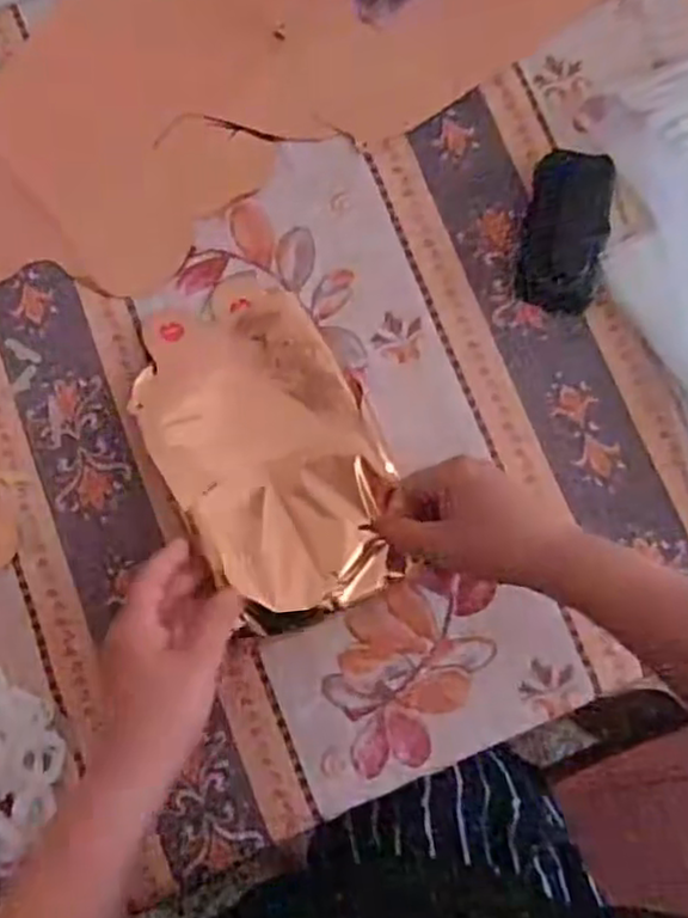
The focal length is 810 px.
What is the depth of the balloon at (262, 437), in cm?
50.4
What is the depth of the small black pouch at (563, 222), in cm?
54.1
